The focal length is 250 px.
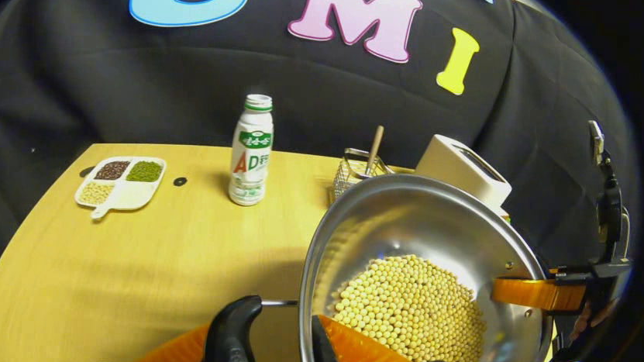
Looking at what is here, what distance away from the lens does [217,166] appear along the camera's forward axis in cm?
49.9

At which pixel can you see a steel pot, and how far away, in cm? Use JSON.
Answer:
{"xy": [394, 226], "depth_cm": 24.0}

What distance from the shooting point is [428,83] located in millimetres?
710

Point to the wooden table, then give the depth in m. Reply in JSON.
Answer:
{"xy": [122, 273], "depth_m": 0.224}

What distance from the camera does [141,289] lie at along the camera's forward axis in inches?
8.62

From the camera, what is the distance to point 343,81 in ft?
2.128

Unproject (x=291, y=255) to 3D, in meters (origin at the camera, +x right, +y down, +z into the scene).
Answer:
(-0.044, 0.125, 0.351)

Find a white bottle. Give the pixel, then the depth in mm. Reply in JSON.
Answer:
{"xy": [252, 148], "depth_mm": 353}

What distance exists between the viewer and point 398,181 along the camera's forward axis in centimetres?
22.7

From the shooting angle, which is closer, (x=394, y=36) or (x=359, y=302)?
(x=359, y=302)

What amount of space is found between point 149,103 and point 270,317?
603mm

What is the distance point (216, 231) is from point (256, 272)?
0.331 feet

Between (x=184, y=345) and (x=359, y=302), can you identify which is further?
(x=359, y=302)

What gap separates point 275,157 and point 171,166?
0.249m

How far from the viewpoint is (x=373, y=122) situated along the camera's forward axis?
29.29 inches

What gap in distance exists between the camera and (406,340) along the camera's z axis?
0.168 metres

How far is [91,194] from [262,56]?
0.525 metres

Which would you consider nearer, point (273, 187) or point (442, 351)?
point (442, 351)

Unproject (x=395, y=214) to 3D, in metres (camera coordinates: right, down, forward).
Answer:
(0.074, 0.035, 0.236)

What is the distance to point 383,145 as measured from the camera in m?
0.802
